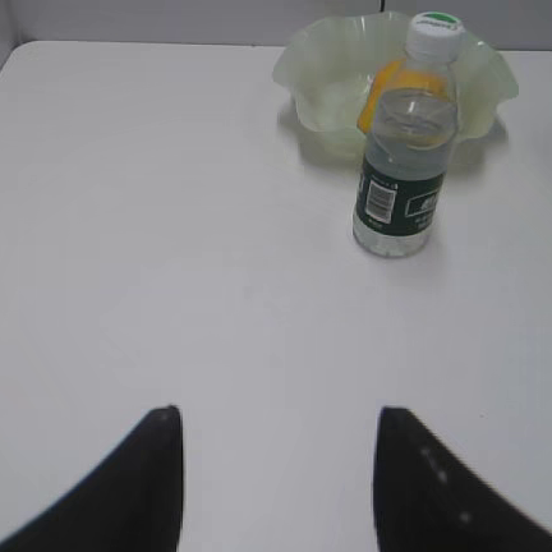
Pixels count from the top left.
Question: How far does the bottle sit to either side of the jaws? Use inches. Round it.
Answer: Right by 4 inches

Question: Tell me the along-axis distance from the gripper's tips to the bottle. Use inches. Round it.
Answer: 12 inches

